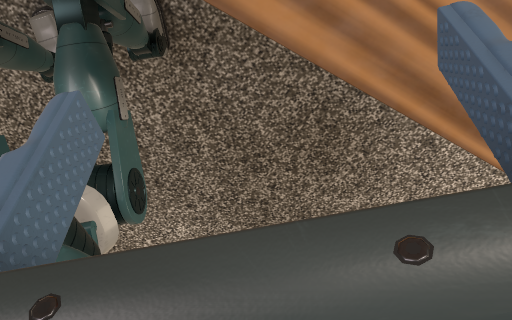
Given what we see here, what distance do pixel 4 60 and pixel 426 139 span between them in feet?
4.040

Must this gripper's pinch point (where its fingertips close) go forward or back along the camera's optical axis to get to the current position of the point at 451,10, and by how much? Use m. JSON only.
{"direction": "back", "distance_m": 0.018}

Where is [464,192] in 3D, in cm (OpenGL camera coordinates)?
(2.8, -0.4, -6.4)

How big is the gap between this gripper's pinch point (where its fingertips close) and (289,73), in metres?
1.277

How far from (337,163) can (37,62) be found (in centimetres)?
96.3

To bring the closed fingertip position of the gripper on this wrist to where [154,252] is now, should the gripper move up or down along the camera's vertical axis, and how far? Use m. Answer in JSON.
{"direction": "down", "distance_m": 0.039}

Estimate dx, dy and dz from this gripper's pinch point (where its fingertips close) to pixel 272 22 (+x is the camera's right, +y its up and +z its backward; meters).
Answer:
(0.017, 0.116, -0.343)

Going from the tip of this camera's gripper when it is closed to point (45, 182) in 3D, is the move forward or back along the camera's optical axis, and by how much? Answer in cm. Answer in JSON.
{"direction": "back", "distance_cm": 2.6}

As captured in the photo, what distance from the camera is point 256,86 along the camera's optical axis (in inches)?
56.26

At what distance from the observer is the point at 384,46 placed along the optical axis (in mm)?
511

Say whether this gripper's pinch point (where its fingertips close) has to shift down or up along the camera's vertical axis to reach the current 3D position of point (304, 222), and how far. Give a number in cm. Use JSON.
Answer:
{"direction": "down", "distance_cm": 3.5}

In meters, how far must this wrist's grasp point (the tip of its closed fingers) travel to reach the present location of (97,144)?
0.056

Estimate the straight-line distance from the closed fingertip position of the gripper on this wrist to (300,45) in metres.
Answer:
0.375

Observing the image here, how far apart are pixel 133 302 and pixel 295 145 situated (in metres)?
1.513

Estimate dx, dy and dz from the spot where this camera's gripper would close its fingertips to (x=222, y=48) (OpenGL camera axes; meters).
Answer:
(-0.095, 0.290, -1.201)

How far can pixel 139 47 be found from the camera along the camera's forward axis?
1.163 m

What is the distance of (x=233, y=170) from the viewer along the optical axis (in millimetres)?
1633

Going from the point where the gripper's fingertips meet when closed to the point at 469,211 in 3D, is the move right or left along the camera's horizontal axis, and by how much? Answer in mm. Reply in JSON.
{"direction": "right", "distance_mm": 28}

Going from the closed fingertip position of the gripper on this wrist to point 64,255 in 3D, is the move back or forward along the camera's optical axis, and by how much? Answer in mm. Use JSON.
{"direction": "forward", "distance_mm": 264}

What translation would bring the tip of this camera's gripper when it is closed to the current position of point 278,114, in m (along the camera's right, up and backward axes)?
(0.070, 0.117, -1.342)
